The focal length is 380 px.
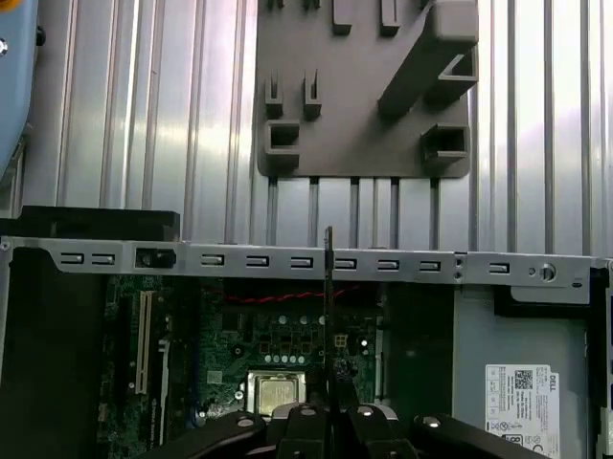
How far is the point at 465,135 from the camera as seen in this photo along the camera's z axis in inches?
13.15

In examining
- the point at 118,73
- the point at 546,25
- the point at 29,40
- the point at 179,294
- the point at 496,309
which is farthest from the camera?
the point at 546,25

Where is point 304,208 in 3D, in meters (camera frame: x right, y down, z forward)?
(-0.001, -0.025, 0.363)

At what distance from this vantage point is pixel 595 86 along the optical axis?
38.7cm

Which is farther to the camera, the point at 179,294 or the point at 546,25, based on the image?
the point at 546,25

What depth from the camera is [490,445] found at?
95mm

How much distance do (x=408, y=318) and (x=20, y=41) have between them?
39.3 cm

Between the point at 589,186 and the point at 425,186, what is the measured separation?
170 mm

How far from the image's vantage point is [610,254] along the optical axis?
0.375 metres

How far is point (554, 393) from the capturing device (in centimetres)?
21.0

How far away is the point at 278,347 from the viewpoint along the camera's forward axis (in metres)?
0.341

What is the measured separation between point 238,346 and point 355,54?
298 millimetres

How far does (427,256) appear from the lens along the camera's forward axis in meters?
0.195

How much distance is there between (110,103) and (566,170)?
454 mm

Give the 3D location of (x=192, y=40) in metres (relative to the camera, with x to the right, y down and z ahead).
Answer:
(-0.110, -0.189, 0.366)

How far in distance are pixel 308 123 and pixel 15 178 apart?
27.7 cm

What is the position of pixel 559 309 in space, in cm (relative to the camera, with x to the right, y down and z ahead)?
(13.7, 4.0, 20.2)

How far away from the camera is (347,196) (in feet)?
1.199

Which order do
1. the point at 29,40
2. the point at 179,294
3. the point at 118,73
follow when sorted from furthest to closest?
the point at 118,73, the point at 29,40, the point at 179,294

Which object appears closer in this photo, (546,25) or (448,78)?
(448,78)

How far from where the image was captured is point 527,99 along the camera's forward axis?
1.253 feet

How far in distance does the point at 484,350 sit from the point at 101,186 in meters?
0.342
